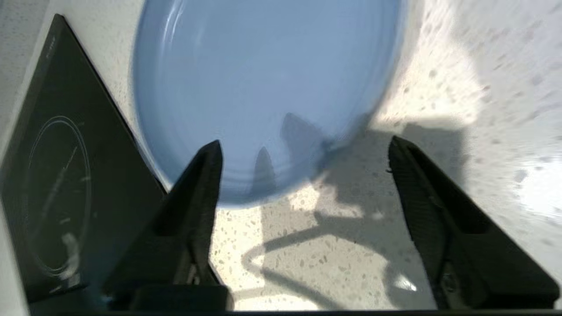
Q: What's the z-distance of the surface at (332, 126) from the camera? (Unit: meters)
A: 0.157 m
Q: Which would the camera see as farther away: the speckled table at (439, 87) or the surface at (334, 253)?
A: the surface at (334, 253)
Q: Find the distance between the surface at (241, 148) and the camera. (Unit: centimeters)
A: 18.9 cm
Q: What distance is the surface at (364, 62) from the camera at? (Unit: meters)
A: 0.150 m
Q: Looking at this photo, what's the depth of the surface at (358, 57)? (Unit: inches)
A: 6.0 in
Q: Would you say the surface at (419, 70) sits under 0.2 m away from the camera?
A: yes
